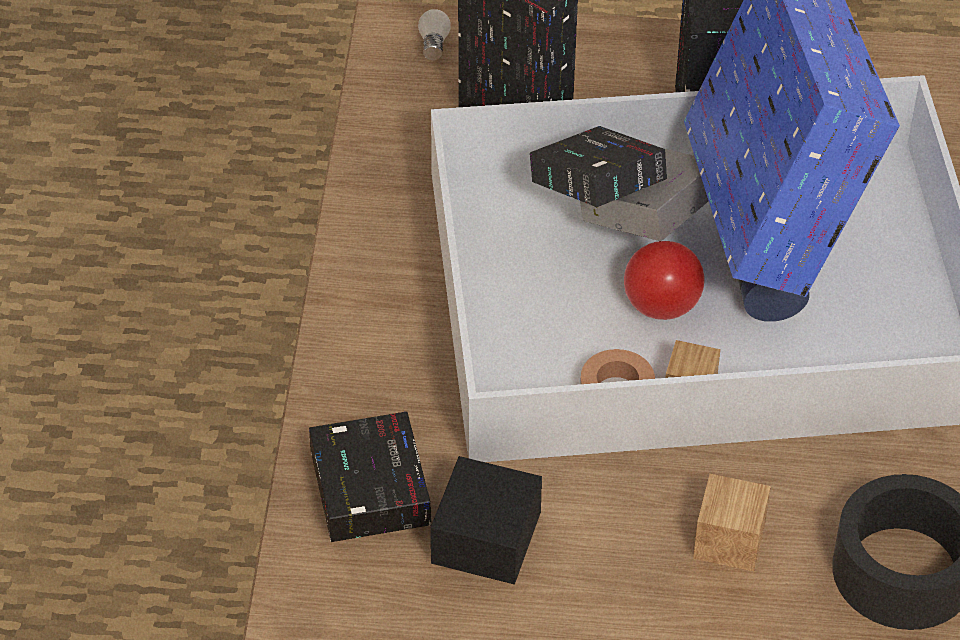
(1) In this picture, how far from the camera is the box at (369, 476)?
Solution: 186 centimetres
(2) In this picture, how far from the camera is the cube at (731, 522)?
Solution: 182 centimetres
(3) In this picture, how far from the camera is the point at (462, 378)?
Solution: 191 centimetres
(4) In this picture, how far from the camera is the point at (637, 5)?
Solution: 365 centimetres
